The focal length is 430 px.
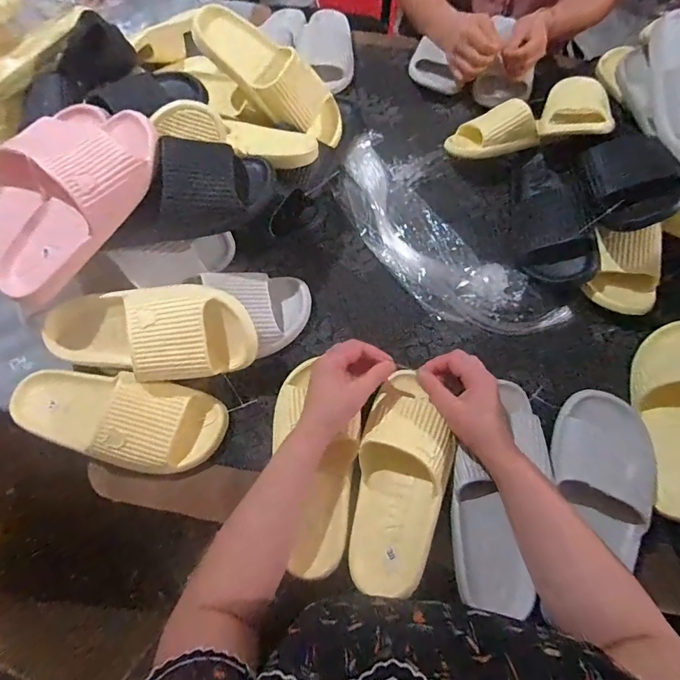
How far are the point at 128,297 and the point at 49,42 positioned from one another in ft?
1.54

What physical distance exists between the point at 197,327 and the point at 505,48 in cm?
73.3

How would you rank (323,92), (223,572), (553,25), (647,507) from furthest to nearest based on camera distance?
1. (553,25)
2. (323,92)
3. (647,507)
4. (223,572)

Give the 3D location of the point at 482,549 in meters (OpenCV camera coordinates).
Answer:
(0.153, 0.224, 0.460)

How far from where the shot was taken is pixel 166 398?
1.666 feet

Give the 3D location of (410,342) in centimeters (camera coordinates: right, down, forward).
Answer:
(9.8, 0.3, 60.3)

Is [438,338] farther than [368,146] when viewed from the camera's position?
No

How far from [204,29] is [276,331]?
1.551ft

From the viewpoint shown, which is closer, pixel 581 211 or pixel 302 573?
pixel 302 573

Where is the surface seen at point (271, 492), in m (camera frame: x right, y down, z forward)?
(-0.074, 0.163, 0.460)

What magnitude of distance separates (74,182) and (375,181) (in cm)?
43.5

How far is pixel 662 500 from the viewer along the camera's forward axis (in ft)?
1.56

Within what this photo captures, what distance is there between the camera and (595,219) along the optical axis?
22.74 inches

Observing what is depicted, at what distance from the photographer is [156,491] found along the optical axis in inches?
21.78

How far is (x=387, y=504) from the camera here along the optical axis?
48.9 cm

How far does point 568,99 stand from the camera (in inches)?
26.23

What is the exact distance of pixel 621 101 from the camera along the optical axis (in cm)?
79.1

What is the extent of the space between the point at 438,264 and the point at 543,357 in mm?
197

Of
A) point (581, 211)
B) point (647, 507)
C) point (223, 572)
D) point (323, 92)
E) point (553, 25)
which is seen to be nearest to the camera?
point (223, 572)

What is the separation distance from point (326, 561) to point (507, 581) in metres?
0.19

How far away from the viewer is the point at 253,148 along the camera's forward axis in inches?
23.64

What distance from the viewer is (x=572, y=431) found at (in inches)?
20.13

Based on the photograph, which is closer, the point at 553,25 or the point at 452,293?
the point at 452,293
